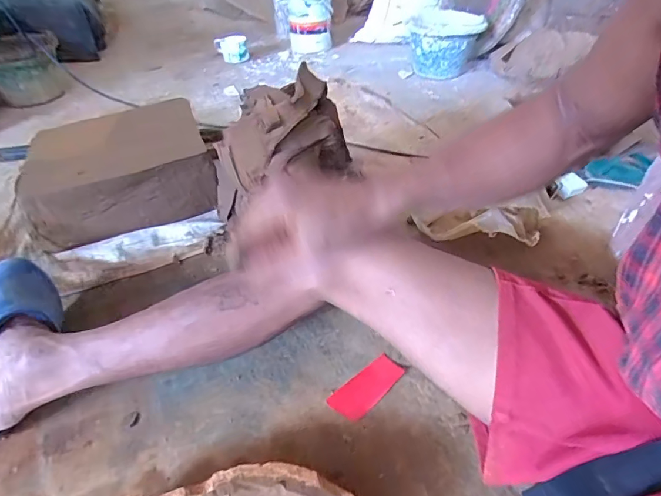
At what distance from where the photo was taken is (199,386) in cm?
55.6

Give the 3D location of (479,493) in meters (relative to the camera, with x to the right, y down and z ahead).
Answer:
(0.165, 0.273, 0.456)

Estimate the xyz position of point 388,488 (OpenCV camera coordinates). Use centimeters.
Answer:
(6.4, 26.8, 45.9)

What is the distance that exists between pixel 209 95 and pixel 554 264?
107.6 cm

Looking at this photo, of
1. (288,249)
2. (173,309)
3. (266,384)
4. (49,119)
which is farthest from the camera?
(49,119)

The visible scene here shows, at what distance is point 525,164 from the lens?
1.296 feet

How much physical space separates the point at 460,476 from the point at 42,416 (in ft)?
1.706

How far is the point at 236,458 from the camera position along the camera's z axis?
1.597ft

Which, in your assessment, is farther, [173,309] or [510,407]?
[173,309]

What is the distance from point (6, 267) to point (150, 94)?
3.258ft

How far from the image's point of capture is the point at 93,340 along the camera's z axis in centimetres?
48.6

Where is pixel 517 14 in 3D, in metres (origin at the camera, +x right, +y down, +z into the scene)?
(0.587, -0.734, 1.289)

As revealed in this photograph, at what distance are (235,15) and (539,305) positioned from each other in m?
2.119

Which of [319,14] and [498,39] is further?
[319,14]

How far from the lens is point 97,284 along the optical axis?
0.691m

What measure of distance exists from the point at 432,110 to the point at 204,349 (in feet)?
3.061

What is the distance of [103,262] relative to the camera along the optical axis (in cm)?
72.1

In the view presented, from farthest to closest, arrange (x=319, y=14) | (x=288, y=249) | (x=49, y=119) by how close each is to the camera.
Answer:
(x=319, y=14), (x=49, y=119), (x=288, y=249)

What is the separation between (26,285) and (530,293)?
2.132 feet

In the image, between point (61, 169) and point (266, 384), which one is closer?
point (266, 384)

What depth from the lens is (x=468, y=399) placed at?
446 mm

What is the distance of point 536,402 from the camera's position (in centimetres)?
39.6

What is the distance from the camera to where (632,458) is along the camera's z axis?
0.330 metres
